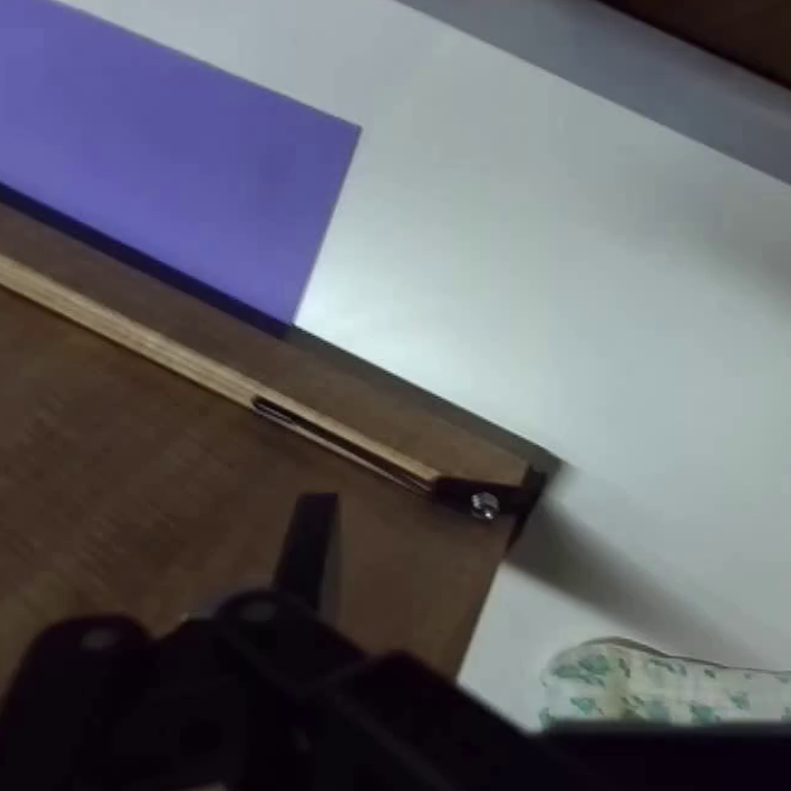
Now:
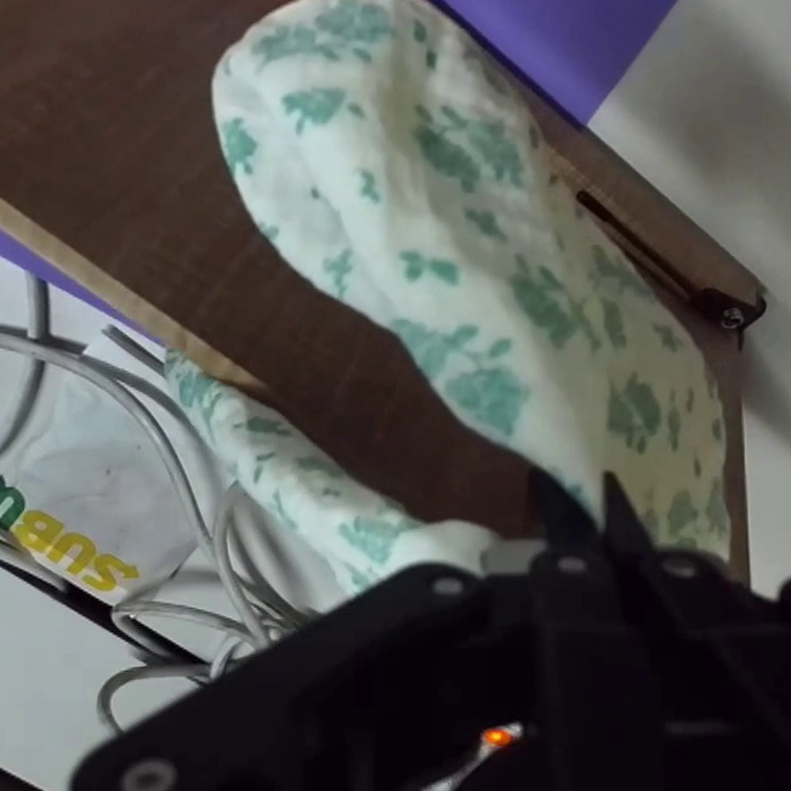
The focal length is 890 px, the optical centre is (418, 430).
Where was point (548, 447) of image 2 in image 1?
moved
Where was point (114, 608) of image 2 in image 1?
out of view
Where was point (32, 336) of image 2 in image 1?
out of view
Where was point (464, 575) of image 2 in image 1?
on the gripper
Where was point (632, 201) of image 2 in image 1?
[334, 395]
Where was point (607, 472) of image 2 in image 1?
moved
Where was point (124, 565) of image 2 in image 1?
out of view
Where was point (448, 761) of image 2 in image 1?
on the gripper
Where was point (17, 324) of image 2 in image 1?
out of view
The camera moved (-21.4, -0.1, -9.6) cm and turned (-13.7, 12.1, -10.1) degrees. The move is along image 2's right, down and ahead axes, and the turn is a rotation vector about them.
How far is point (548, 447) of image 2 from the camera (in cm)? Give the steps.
Match in image 1: it moved, so can't triangulate
Depth by eye ≈ 15.7 cm
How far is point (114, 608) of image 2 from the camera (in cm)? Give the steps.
Match in image 1: out of view, so can't triangulate
Depth by eye ≈ 57.9 cm
